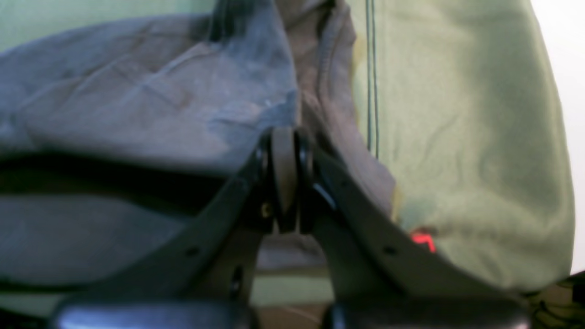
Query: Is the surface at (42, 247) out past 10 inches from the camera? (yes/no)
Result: No
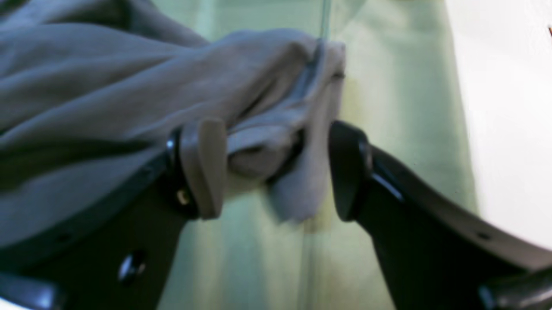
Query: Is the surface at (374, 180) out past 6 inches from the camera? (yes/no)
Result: No
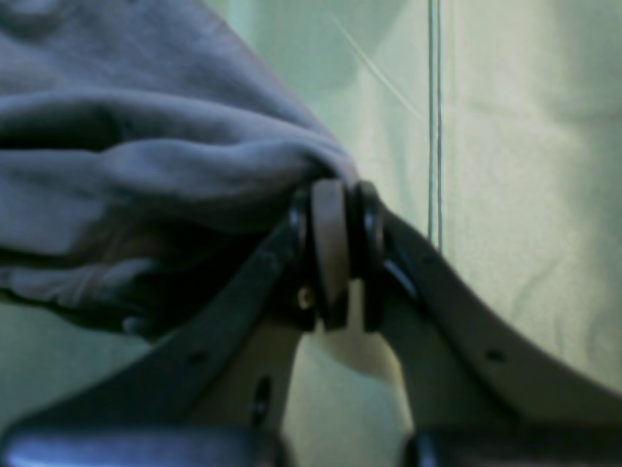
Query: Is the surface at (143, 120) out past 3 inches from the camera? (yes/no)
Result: Yes
